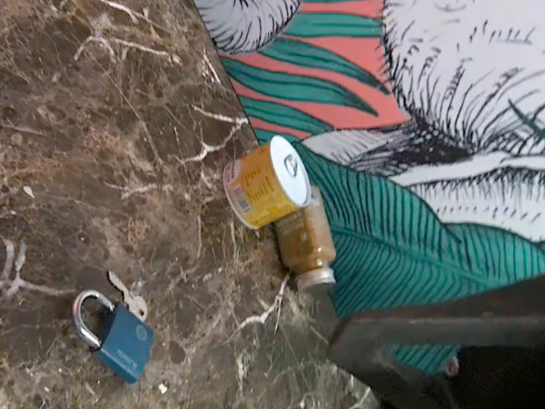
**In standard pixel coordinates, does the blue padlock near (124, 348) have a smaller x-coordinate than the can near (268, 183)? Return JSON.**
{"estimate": "yes"}

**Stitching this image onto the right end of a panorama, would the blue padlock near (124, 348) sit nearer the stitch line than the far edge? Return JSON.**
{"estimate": "yes"}

